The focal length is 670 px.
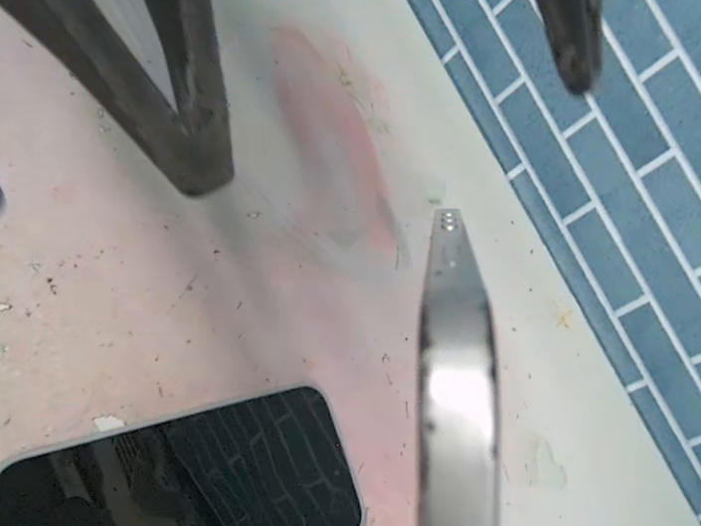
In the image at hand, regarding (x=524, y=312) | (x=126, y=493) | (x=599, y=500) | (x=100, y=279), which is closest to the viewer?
(x=126, y=493)

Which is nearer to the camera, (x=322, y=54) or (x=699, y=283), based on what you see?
(x=322, y=54)

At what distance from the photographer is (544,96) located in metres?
0.587

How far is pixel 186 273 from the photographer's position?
0.345m

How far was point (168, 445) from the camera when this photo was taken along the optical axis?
0.295 m

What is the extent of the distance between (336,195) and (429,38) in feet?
0.934

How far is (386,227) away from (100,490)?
0.793ft

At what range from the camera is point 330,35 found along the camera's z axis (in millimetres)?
512

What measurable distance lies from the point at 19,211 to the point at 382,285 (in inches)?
8.03

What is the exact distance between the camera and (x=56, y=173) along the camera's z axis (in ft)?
1.068

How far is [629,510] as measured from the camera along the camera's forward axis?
19.34 inches

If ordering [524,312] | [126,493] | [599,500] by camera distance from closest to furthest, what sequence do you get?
[126,493] → [599,500] → [524,312]

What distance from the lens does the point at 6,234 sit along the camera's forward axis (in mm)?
301

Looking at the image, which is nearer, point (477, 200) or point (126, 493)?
point (126, 493)

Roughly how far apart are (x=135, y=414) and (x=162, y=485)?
0.033 m

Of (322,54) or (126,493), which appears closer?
(126,493)

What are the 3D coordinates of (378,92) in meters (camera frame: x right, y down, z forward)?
(0.026, -0.123, 0.519)

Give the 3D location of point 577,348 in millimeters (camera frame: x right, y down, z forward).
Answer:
(191, 66, 539)

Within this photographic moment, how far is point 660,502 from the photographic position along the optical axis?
51.8 centimetres

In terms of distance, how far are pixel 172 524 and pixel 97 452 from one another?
39mm

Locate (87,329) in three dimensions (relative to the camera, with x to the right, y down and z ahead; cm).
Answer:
(-10.7, 2.6, 30.4)

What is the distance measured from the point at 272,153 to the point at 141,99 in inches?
11.60

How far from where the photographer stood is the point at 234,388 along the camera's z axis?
335mm
